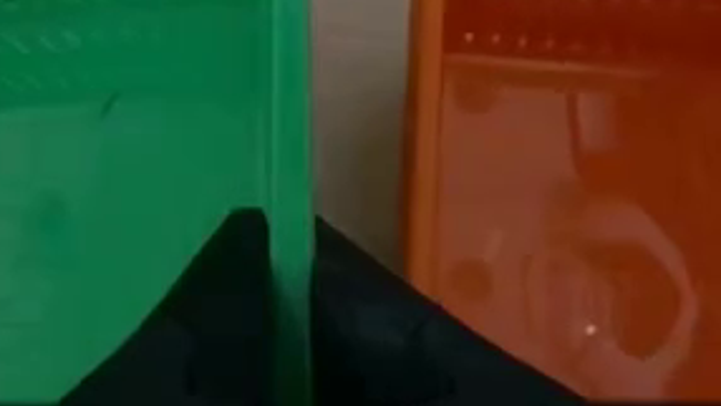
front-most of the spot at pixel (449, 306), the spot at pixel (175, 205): the spot at pixel (175, 205)
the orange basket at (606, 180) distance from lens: 23.9 cm
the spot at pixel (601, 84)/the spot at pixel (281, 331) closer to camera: the spot at pixel (281, 331)
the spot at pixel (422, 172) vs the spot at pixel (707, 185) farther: the spot at pixel (707, 185)
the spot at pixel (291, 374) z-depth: 8.6 cm
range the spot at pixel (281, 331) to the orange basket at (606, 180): 17.1 cm
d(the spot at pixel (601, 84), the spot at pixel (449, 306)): 7.4 cm
